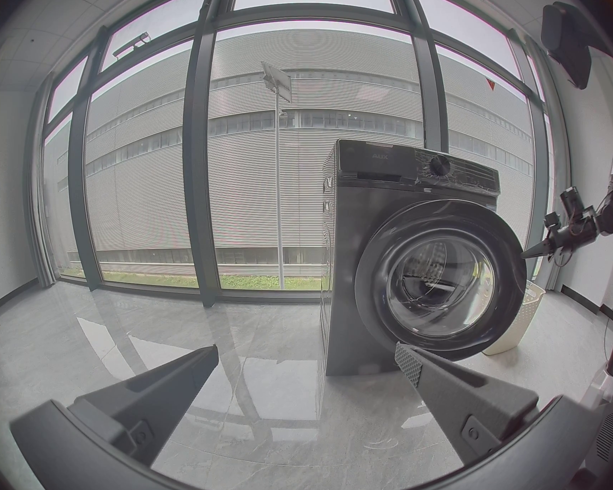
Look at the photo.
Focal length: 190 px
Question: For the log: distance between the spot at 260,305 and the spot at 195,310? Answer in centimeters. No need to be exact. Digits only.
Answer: 45

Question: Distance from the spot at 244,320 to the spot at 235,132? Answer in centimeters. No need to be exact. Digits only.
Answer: 114

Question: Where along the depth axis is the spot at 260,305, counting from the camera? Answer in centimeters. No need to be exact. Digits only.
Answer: 117

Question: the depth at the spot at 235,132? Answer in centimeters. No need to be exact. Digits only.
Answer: 99

